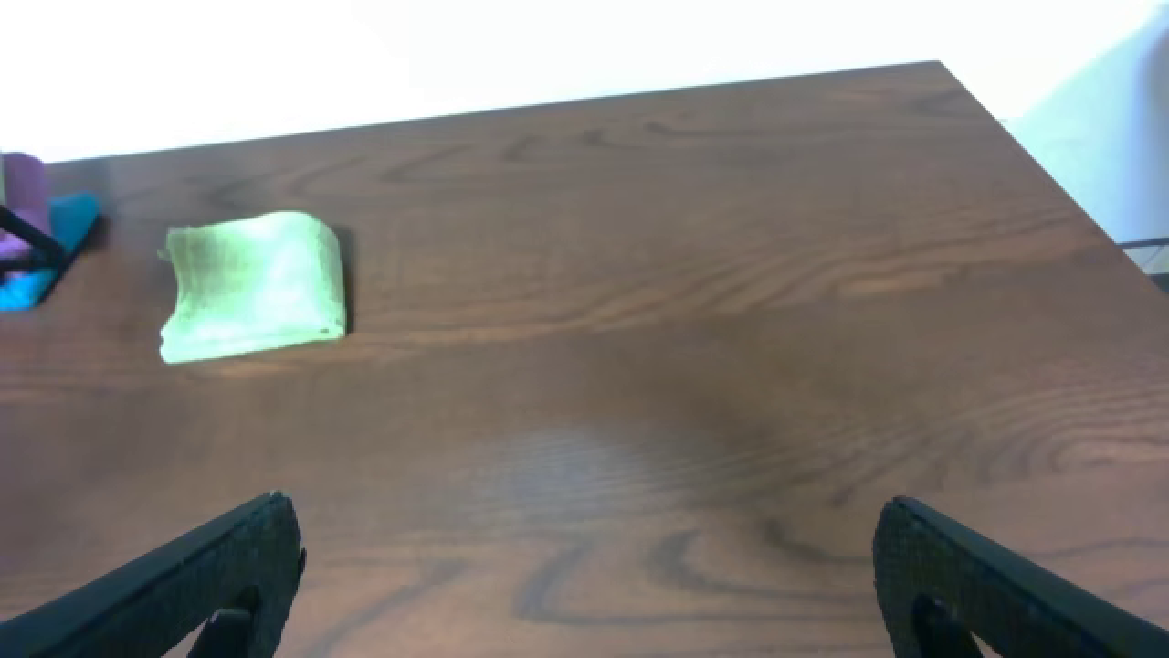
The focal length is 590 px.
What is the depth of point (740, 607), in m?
0.375
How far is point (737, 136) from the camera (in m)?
0.666
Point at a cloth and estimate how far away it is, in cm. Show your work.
Location: (258, 265)
Edge pixels: (178, 295), (340, 270)
Apparent size = sqrt((340 - 178)**2 + (295 - 270)**2) = 164 px
True size ~ 13.9 cm
Depth = focal length * true size / apparent size = 590 * 13.9 / 164 = 50.0 cm
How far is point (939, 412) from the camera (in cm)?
45.1
